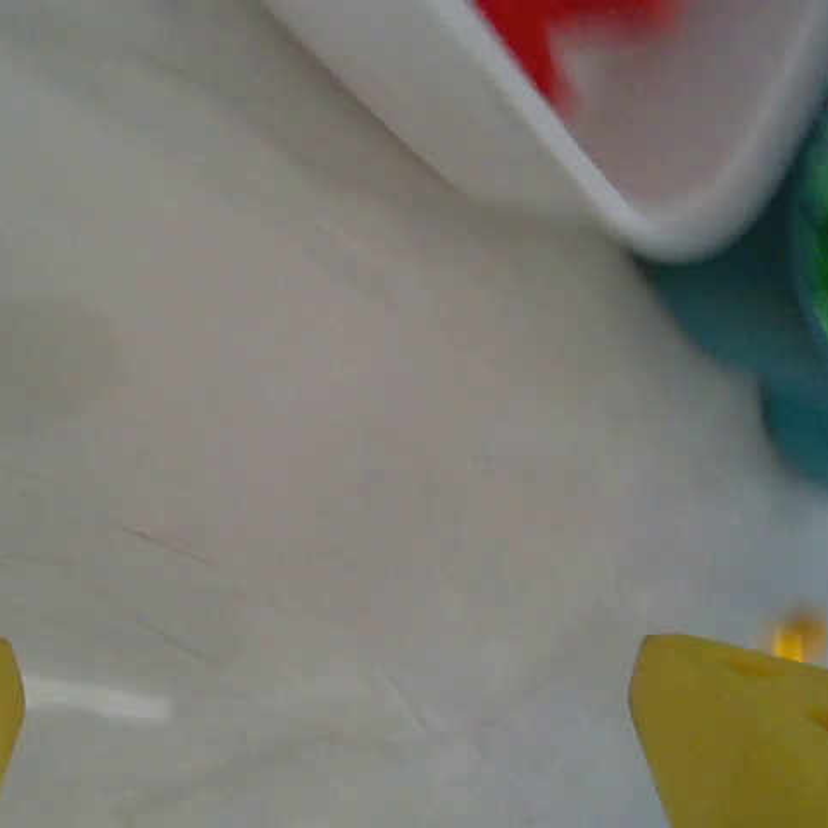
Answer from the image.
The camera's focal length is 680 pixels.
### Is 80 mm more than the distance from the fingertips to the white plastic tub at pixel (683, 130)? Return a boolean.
False

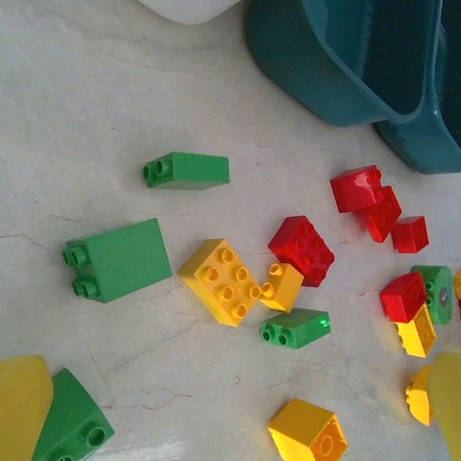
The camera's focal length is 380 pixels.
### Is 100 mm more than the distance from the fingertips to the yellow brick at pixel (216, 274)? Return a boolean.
False

